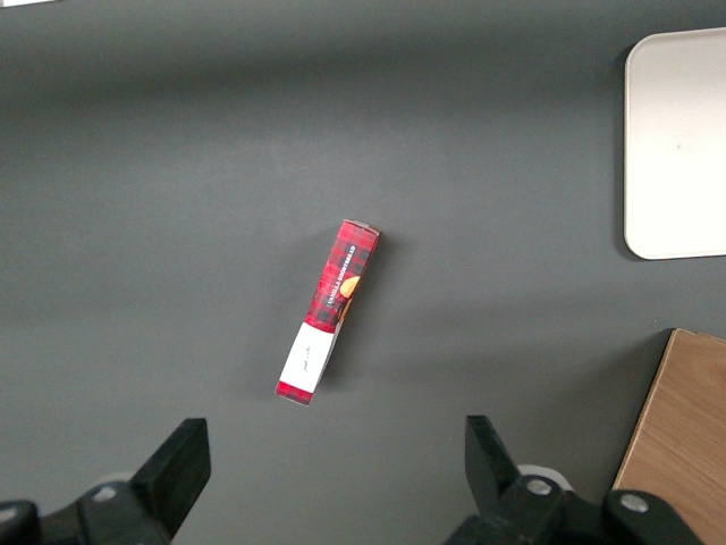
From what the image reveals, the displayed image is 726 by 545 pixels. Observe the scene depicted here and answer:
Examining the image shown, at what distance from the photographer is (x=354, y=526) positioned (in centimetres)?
59.9

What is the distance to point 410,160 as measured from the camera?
0.528 metres

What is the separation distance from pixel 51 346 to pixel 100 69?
0.357m

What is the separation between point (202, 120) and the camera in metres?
0.532

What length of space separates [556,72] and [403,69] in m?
0.178

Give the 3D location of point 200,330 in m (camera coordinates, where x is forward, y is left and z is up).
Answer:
(0.566, 0.214, -0.068)

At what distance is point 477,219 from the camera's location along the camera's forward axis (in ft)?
1.752

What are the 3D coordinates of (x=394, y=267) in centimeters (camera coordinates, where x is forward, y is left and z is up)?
(54.6, -3.5, 1.4)

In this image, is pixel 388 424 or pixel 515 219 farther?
pixel 388 424

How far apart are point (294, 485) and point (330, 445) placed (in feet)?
0.255

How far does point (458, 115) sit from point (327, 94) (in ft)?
0.518

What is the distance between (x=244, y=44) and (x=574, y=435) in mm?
639

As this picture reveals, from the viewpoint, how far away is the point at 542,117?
1.693 ft

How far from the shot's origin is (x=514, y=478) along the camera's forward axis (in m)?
0.103

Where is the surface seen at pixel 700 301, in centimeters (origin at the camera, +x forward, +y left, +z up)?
(54.1, -41.4, -2.8)

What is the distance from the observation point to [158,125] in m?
0.535

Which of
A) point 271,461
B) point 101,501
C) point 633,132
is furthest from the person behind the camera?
point 271,461

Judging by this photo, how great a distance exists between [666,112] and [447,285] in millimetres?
324

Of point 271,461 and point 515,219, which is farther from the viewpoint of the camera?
point 271,461

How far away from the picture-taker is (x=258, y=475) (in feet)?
1.941

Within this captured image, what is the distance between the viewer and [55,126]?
537 millimetres

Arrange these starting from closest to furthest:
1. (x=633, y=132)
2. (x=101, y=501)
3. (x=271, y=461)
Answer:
1. (x=101, y=501)
2. (x=633, y=132)
3. (x=271, y=461)

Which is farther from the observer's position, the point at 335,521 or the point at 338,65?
the point at 335,521
